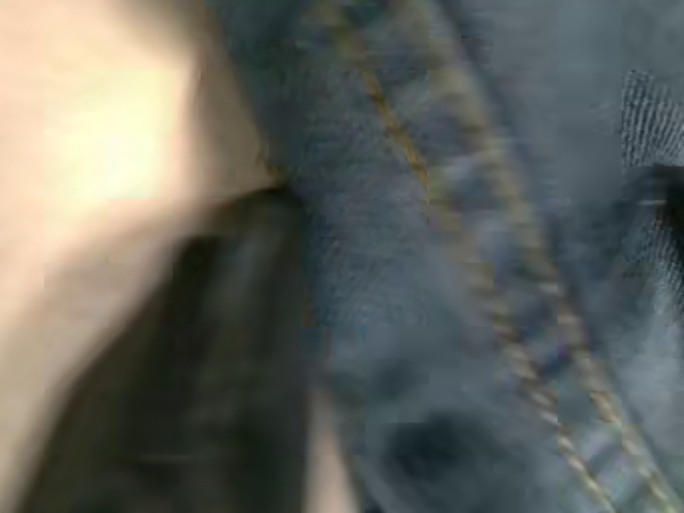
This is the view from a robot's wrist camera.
The denim hem located at (470, 289) has a depth from the camera of 3.9 inches.
The 3D distance between point (392, 279) and the denim hem located at (470, 289) comes to 0.4 inches.
The image puts point (189, 195) at a depth of 3.7 inches.
The distance from the camera to point (175, 193) is 3.7 inches.
By my estimate, point (1, 189) is 3.6 inches from the camera.
